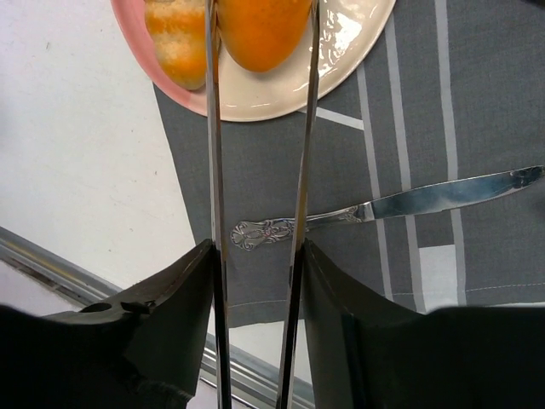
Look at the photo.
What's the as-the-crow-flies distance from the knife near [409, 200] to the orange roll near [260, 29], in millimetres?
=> 153
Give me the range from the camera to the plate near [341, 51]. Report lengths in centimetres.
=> 22.3
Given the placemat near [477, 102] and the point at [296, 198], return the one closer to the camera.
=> placemat near [477, 102]
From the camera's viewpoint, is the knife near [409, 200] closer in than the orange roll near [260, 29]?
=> No.
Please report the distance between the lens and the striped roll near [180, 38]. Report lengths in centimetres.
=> 21.9
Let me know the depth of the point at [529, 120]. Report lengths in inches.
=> 8.2
